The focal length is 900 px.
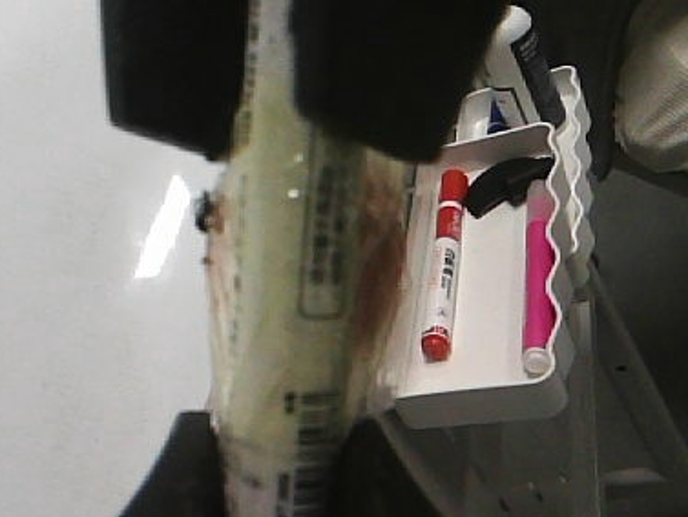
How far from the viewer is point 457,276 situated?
0.512 meters

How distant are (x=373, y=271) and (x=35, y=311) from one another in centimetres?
18.1

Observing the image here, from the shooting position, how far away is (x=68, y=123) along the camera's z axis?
0.314m

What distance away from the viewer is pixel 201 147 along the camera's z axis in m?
0.103

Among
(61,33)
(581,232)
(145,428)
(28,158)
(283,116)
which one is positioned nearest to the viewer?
(283,116)

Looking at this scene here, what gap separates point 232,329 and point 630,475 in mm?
1091

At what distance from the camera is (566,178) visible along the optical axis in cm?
53.6

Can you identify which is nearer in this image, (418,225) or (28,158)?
(28,158)

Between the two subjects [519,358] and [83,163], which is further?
[519,358]

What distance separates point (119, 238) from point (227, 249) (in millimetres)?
202

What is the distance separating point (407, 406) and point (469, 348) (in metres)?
0.047

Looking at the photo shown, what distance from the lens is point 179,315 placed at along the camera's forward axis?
0.941ft

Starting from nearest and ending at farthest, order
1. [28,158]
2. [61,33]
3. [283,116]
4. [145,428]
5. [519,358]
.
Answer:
1. [283,116]
2. [145,428]
3. [28,158]
4. [61,33]
5. [519,358]

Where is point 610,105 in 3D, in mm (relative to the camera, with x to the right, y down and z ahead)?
(260, -151, 903)

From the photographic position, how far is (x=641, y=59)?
853mm

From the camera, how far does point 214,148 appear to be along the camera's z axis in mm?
102

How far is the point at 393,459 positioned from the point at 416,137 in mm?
36

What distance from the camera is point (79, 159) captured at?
1.004ft

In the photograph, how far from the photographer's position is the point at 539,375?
0.443 m

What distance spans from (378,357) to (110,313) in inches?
6.66

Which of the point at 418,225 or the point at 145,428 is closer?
the point at 145,428

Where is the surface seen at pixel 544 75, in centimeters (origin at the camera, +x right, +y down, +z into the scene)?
(13.7, -12.5, 62.4)

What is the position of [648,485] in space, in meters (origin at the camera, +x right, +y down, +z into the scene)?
(0.355, 0.264, 1.101)
